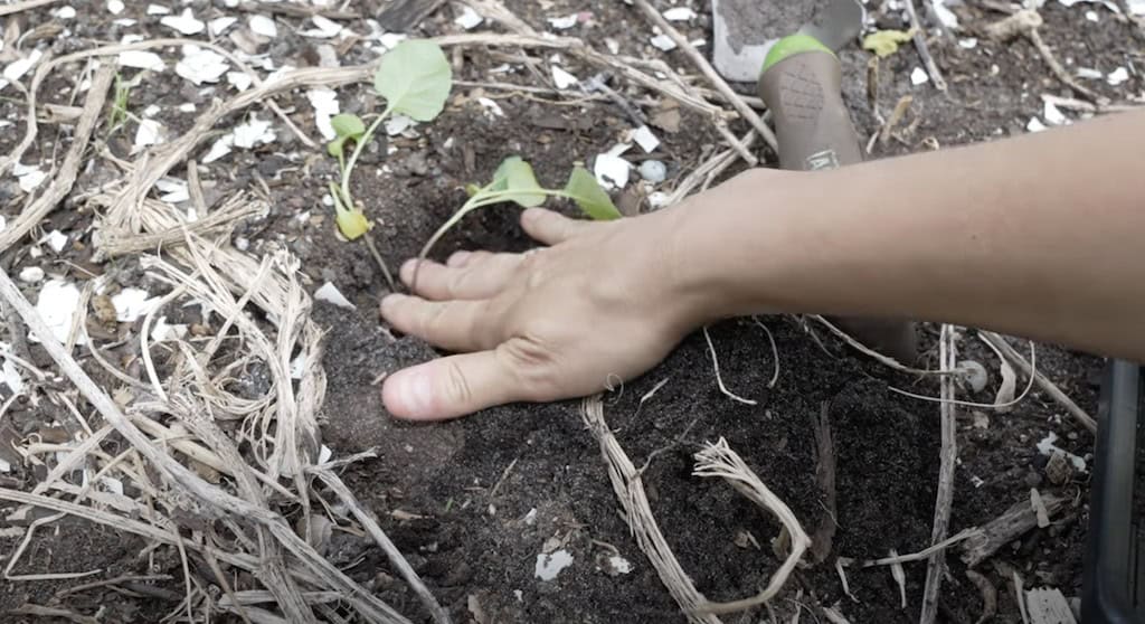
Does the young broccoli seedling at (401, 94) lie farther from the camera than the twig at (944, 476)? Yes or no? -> yes
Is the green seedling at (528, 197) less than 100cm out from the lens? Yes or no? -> yes
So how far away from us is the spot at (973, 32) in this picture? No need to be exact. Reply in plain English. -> The spot at (973, 32) lies at roughly 86cm from the camera.
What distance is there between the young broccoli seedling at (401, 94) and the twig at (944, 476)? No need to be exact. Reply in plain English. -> The distance of the young broccoli seedling at (401, 94) from the twig at (944, 476) is about 34cm.
